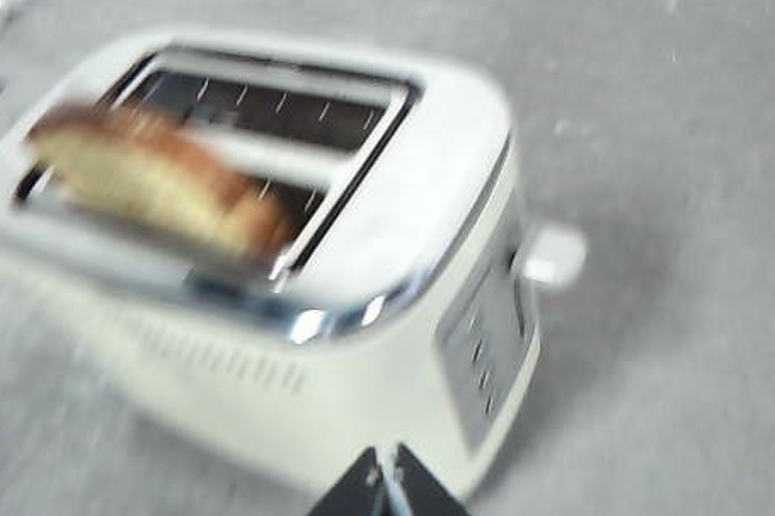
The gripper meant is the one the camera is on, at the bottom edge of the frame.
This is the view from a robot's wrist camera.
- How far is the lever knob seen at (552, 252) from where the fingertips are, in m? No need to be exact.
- 0.21 m
